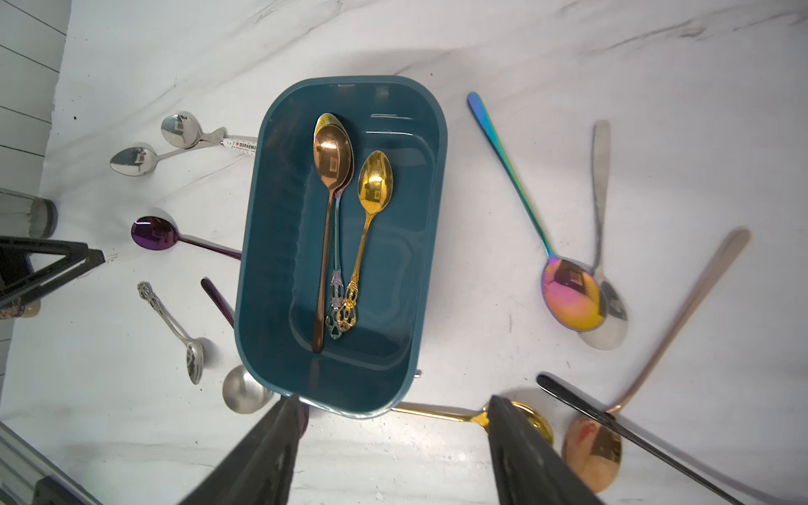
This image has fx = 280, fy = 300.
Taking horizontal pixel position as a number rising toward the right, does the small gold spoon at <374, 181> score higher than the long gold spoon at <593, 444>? no
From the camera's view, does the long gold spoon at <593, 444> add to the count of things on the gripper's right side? yes
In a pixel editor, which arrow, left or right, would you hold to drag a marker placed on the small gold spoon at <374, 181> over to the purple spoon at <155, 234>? left
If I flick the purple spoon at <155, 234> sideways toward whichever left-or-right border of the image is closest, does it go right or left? left
